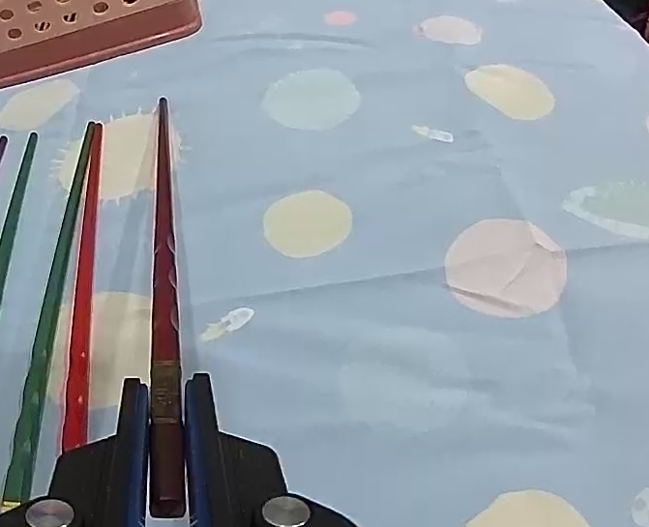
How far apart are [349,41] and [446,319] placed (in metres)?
0.186

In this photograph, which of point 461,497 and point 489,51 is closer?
point 461,497

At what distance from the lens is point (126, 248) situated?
0.232 meters

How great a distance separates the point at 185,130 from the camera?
0.279 metres

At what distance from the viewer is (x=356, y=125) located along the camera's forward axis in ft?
0.895

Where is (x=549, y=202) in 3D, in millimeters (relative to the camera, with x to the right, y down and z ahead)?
(96, -24, 238)

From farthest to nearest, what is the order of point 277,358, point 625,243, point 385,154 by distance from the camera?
point 385,154 → point 625,243 → point 277,358

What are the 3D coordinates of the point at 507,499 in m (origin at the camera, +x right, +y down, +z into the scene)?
(0.058, 0.068, 0.164)

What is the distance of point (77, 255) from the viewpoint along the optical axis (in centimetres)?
23.1

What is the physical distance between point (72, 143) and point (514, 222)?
213 millimetres

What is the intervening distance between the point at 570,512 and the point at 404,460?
0.056 metres

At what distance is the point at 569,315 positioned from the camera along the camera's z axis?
8.00 inches

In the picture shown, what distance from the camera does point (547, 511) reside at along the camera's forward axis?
6.34 inches

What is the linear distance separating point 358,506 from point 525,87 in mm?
222

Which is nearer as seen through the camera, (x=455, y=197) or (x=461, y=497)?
(x=461, y=497)

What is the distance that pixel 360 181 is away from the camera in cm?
25.0

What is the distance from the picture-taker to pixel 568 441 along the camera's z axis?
6.86 inches
